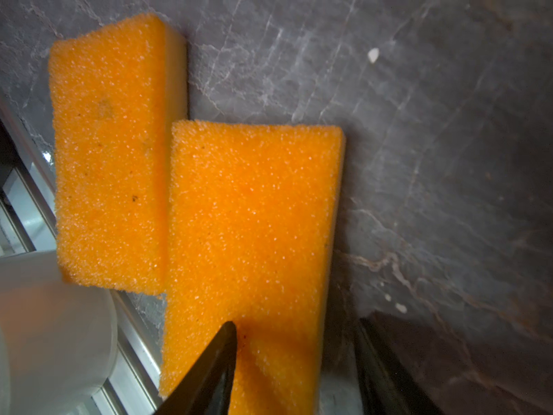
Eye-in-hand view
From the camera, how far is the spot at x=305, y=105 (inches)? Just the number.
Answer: 4.0
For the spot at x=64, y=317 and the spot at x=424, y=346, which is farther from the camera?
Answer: spot at x=64, y=317
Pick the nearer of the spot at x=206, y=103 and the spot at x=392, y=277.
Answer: spot at x=392, y=277
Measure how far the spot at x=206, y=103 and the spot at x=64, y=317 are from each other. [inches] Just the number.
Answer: 4.9
